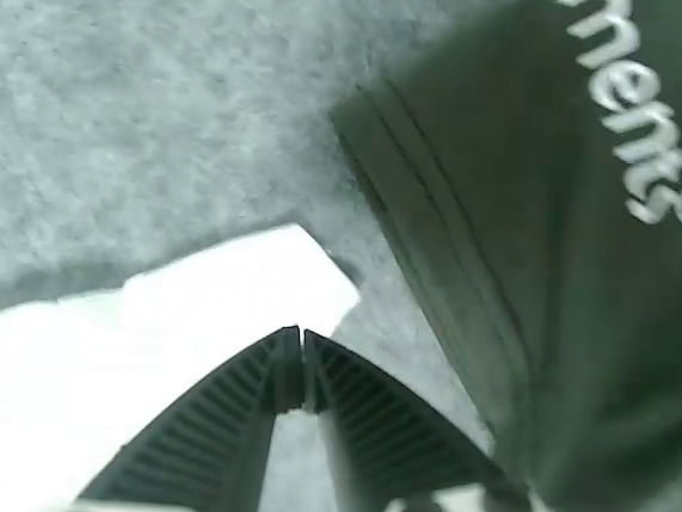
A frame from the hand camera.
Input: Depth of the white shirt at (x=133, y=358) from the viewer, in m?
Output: 0.162 meters
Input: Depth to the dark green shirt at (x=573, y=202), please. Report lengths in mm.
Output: 153 millimeters
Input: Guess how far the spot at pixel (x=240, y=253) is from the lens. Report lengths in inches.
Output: 6.6 inches
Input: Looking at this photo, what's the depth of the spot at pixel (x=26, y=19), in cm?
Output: 16.8 centimeters
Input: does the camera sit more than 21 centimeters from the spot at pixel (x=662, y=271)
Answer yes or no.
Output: No
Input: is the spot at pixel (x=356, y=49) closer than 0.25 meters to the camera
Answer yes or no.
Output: Yes
